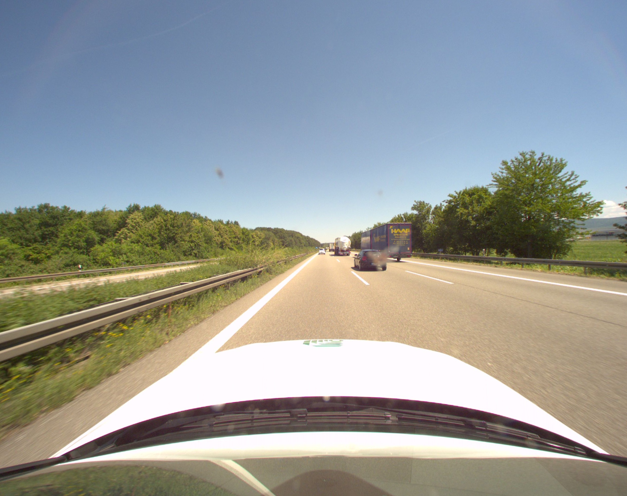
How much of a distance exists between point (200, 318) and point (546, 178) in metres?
28.6

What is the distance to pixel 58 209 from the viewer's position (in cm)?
6295

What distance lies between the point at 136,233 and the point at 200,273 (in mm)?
57769

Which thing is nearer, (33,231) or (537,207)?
(537,207)

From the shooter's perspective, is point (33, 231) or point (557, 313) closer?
point (557, 313)

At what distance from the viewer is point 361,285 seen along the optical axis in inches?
398

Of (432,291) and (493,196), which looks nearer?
(432,291)

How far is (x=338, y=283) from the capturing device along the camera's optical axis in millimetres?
10729

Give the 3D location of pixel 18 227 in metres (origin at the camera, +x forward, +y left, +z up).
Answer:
(55.68, 63.96, 4.47)

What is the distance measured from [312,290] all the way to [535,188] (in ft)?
78.8

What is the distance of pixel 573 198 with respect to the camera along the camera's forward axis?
18345 mm

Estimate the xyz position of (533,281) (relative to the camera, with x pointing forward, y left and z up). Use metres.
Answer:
(10.26, -9.33, -1.40)

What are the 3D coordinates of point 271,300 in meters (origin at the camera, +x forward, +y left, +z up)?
(7.45, 1.24, -1.53)

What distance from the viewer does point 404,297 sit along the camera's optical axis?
750cm

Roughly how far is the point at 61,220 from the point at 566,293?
86.1 metres

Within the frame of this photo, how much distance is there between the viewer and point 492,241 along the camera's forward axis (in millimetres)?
26579

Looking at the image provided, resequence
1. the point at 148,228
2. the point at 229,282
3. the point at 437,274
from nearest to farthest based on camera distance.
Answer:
the point at 229,282
the point at 437,274
the point at 148,228

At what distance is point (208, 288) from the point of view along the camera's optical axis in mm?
7131

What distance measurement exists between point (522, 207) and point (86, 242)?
7549 centimetres

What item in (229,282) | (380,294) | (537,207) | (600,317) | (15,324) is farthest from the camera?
(537,207)

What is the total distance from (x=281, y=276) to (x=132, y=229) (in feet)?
194

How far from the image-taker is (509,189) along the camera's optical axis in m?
22.1

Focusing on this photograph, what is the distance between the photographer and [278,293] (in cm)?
855
